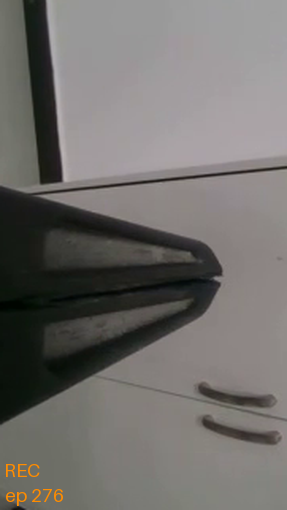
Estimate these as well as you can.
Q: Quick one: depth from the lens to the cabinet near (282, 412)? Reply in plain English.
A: From where the picture was taken, the cabinet near (282, 412) is about 45.3 centimeters away.
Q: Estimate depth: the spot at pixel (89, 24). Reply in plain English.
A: Measured from the camera, the spot at pixel (89, 24) is 89.7 centimeters away.
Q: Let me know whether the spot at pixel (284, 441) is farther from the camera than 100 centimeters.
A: No.
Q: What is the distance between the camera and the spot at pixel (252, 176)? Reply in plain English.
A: In camera coordinates, the spot at pixel (252, 176) has a depth of 42.4 centimeters.
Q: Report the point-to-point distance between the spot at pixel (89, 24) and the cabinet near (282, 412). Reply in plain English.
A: The actual distance between the spot at pixel (89, 24) and the cabinet near (282, 412) is close to 73.0 centimeters.
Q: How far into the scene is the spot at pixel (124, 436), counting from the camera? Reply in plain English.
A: The distance from the camera to the spot at pixel (124, 436) comes out to 60.6 centimeters.
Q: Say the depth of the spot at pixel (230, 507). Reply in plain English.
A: Looking through the camera, the spot at pixel (230, 507) is about 51.3 centimeters away.
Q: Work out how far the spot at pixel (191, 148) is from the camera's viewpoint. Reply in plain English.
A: From where the picture was taken, the spot at pixel (191, 148) is about 79.0 centimeters away.
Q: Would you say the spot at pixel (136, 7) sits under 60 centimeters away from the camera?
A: No.
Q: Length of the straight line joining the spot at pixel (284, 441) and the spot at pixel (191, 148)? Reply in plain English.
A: Taking depth into account, the spot at pixel (284, 441) and the spot at pixel (191, 148) are 46.9 centimeters apart.
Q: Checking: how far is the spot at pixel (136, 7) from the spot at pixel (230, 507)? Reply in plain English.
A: A string stretched from the spot at pixel (136, 7) to the spot at pixel (230, 507) would measure 71.9 centimeters.
